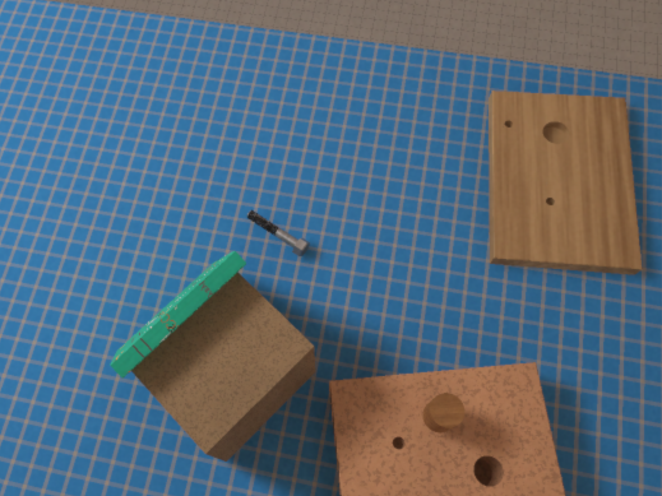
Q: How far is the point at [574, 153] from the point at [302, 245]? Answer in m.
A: 0.172
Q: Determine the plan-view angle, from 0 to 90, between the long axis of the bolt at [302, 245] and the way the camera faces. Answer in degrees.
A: 57
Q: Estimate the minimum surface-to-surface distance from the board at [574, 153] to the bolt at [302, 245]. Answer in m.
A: 0.105
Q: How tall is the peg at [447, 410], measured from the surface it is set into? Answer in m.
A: 0.023
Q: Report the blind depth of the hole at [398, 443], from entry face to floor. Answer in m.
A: 0.008
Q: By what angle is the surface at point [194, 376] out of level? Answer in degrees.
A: 0
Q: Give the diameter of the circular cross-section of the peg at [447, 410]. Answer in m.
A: 0.016
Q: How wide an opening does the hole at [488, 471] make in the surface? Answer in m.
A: 0.014
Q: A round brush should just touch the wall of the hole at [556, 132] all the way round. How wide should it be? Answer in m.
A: 0.016
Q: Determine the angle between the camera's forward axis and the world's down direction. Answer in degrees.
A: 22
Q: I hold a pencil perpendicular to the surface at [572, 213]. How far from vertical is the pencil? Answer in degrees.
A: 0
